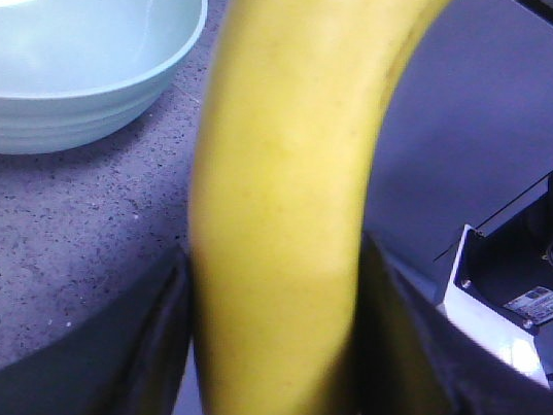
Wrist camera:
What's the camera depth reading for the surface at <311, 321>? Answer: 10.4 cm
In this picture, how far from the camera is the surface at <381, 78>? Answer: 9.9 cm
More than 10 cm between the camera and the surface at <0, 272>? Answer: Yes
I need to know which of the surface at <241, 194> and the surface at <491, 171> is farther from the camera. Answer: The surface at <491, 171>
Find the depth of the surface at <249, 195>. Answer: 9.8 cm
